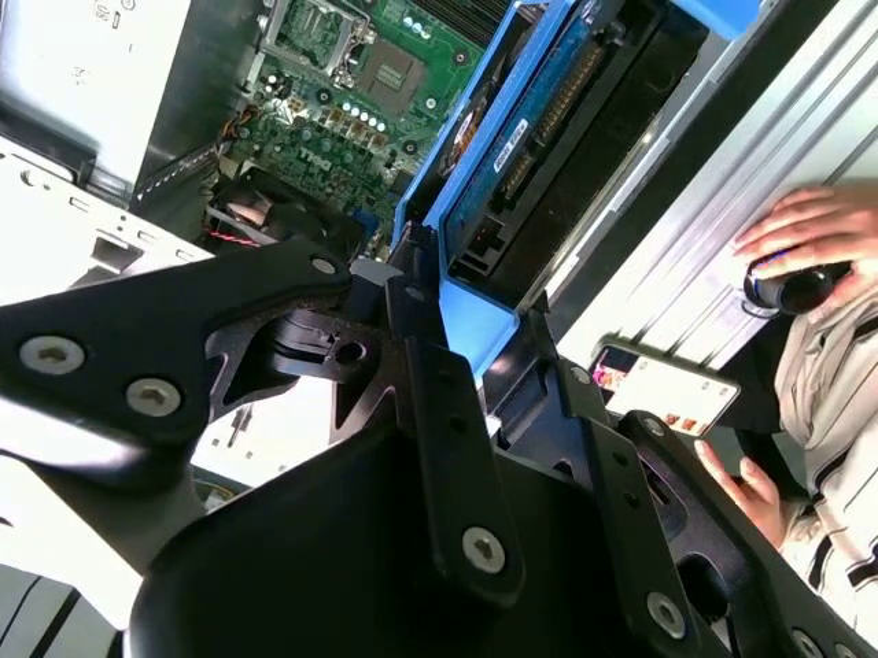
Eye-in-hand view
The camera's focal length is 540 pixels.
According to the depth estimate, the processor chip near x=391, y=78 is 16 inches from the camera.
